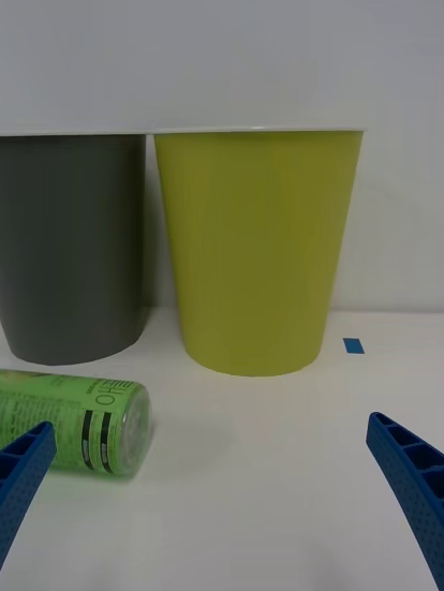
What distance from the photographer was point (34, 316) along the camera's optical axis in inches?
16.47

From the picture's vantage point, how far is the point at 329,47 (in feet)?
1.50

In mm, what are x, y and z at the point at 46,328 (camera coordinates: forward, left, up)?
(424, 179, -34)

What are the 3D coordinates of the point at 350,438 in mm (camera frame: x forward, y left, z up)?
(335, -103, -114)

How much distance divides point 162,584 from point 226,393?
0.620 ft

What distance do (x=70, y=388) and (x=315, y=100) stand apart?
0.40 m

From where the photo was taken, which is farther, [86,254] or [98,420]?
[86,254]

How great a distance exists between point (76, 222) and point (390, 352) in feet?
1.17

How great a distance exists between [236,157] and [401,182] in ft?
0.90

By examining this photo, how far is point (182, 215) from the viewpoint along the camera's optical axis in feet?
1.24

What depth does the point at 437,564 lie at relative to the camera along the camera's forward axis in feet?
0.32

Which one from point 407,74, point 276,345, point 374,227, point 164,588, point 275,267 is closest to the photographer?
point 164,588

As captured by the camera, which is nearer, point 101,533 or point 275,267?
point 101,533

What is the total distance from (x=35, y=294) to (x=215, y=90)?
11.77 inches

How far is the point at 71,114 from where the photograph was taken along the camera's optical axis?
1.648ft

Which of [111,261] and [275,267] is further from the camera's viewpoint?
[111,261]

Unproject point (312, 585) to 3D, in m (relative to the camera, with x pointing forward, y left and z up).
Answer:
(0.222, -0.049, -0.157)

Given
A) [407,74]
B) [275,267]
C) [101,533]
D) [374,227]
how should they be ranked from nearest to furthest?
[101,533] < [275,267] < [407,74] < [374,227]

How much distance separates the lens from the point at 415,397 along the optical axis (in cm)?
38.9

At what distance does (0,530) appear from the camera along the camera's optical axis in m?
0.10

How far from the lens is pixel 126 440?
27.3cm

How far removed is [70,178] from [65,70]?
0.673 ft

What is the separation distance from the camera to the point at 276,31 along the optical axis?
457 mm
